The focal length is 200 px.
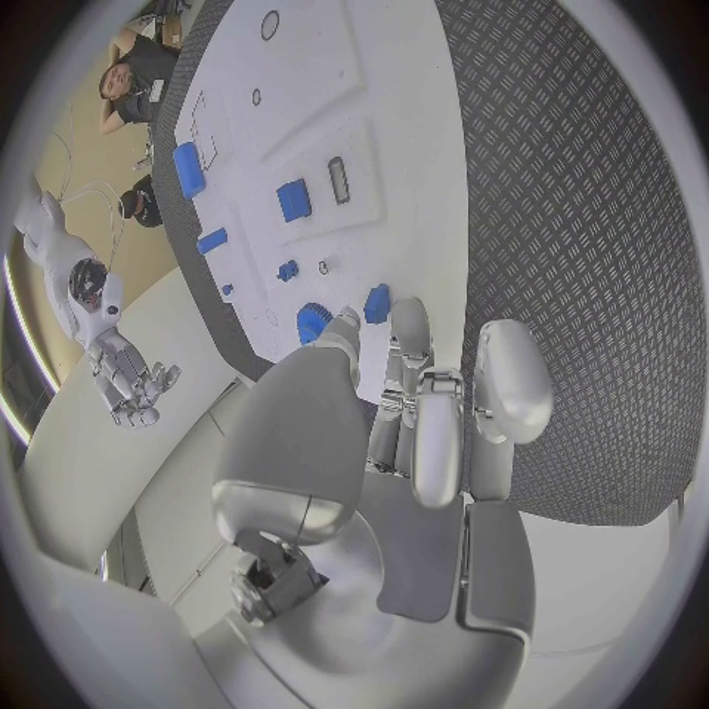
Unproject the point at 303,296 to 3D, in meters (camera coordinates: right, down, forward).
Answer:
(-0.059, -0.054, 0.208)

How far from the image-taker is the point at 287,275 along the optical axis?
182mm

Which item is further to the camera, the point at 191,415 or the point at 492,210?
the point at 191,415

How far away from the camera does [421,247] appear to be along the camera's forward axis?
0.113 metres

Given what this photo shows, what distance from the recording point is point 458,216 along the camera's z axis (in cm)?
9.2

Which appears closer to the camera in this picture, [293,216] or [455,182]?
[455,182]

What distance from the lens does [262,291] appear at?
243 mm

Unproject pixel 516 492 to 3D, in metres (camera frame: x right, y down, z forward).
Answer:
(0.201, 0.137, 0.185)

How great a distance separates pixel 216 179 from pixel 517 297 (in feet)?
1.047

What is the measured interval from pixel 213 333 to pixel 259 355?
330 millimetres

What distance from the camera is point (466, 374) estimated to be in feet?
0.476

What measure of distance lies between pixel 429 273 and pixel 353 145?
80mm

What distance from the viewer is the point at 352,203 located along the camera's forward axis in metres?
0.114

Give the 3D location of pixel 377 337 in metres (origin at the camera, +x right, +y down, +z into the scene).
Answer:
(0.017, -0.015, 0.179)

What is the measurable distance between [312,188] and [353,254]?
51mm

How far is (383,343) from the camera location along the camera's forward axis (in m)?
0.178

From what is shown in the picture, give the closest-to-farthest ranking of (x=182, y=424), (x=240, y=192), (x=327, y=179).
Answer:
(x=327, y=179) < (x=240, y=192) < (x=182, y=424)

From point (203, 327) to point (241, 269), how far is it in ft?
4.560

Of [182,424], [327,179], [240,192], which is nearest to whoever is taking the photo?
[327,179]

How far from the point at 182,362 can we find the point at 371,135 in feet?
5.230

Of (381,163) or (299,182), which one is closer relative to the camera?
(381,163)

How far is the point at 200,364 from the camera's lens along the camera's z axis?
4.012 feet

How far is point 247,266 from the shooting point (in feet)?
0.716
